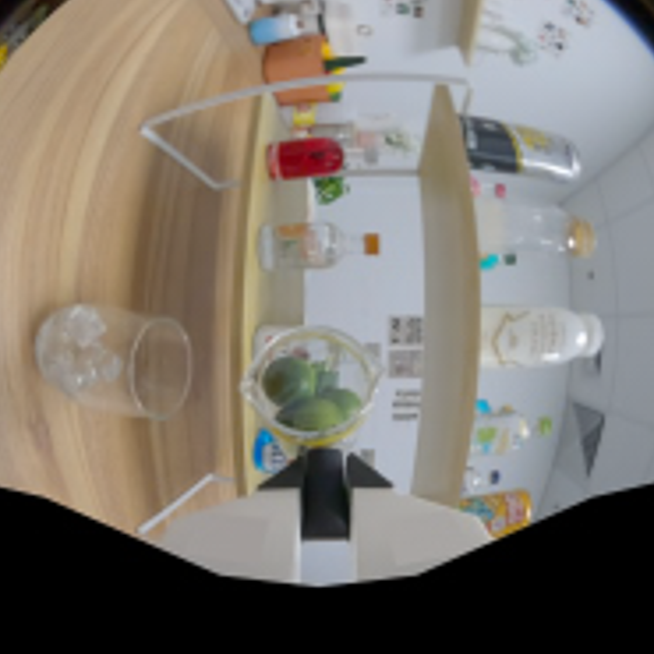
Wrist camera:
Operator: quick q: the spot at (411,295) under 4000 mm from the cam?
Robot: yes
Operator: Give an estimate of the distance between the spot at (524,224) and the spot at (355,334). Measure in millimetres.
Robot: 1847
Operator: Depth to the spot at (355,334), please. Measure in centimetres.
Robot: 205
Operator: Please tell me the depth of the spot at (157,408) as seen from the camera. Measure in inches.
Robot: 7
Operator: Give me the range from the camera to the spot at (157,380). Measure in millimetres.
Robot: 188
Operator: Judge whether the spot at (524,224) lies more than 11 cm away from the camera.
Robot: yes
